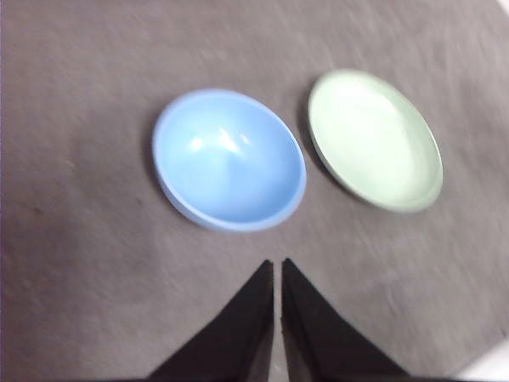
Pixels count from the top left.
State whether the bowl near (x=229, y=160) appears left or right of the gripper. Left.
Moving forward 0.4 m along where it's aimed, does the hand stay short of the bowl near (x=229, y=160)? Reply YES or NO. NO.
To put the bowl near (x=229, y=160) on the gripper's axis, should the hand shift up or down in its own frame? Down.
